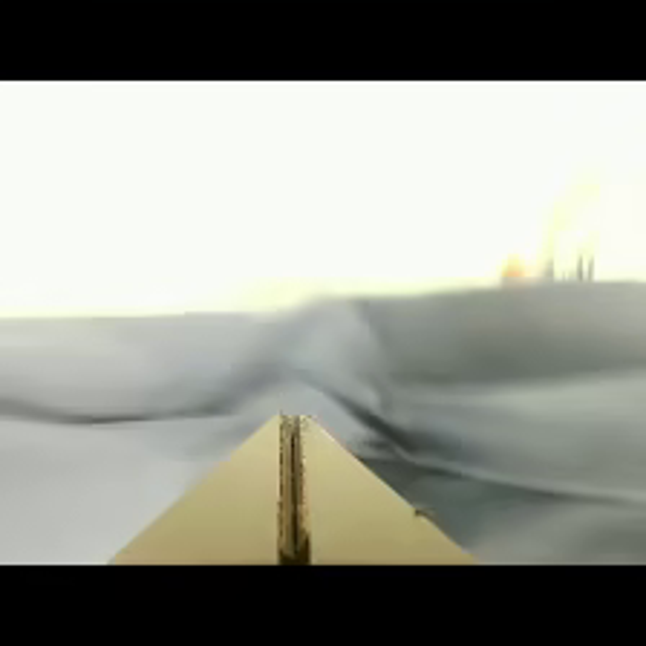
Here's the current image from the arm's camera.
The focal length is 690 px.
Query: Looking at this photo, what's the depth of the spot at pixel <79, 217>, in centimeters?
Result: About 30.5 cm.
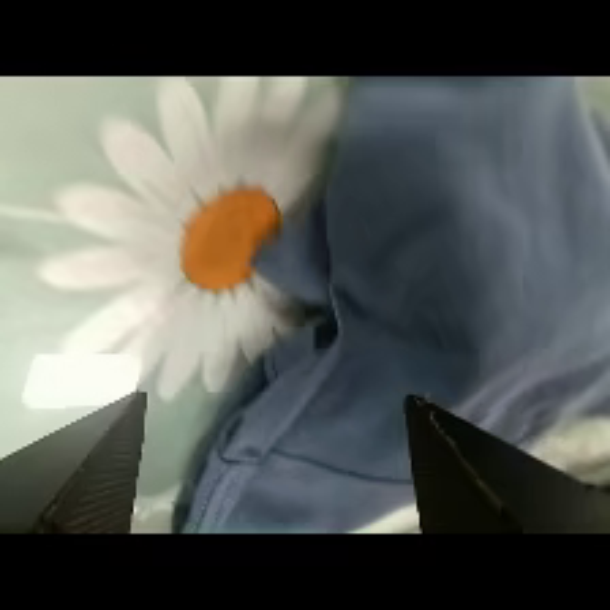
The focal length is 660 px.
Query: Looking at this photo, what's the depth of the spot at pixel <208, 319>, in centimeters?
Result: About 22.4 cm.
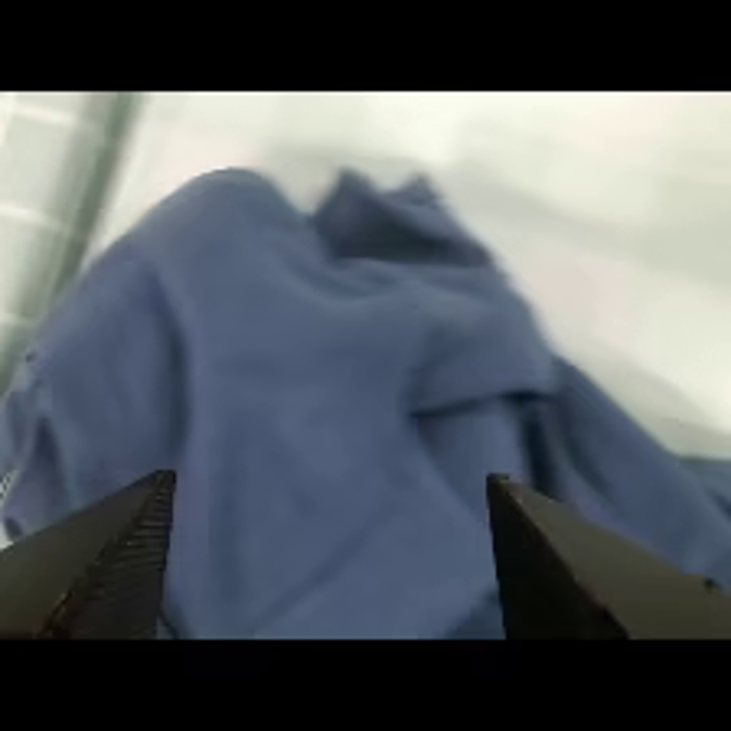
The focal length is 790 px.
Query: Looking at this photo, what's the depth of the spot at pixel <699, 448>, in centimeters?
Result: About 29.3 cm.
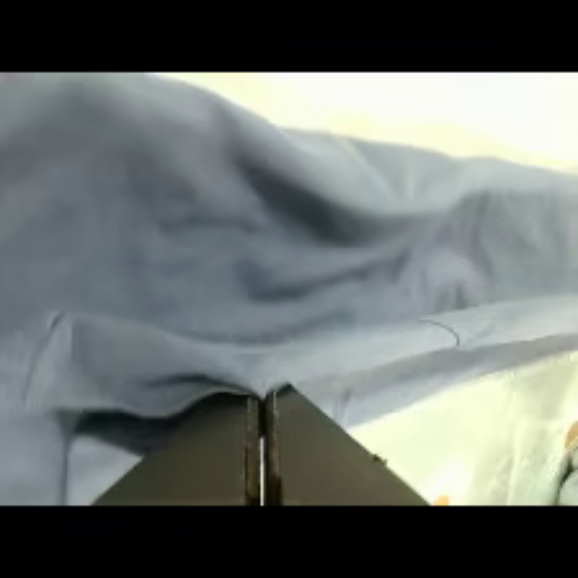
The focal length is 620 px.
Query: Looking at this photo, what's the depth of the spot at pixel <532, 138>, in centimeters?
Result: About 43.9 cm.
